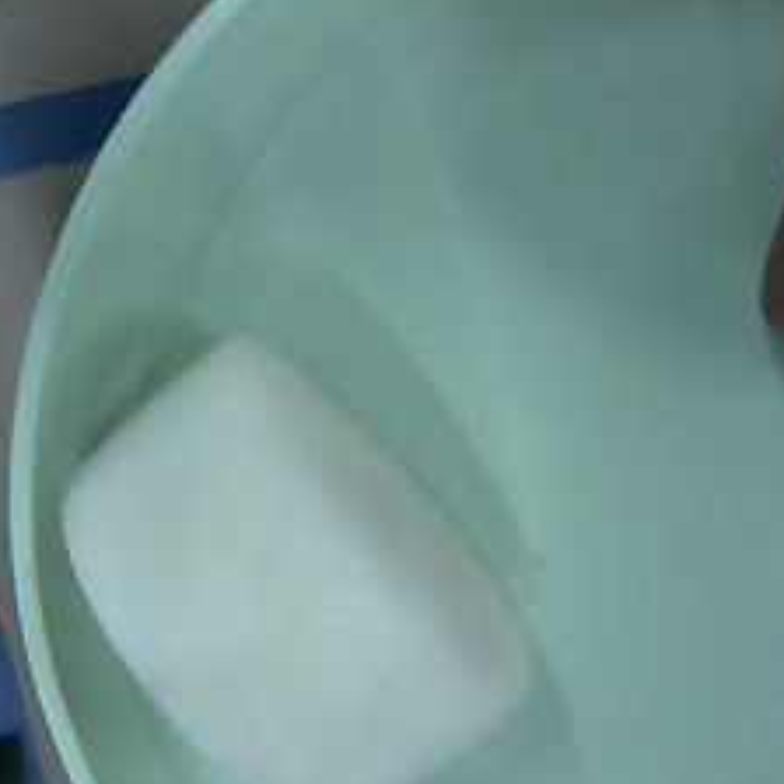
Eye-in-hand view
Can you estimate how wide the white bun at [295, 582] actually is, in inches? 1.7 inches.
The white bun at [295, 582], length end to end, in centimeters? 6.3 centimeters.
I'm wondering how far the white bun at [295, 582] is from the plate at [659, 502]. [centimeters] 5.5 centimeters.
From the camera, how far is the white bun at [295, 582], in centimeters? 20.4 centimeters.
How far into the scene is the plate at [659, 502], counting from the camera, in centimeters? 22.8 centimeters.
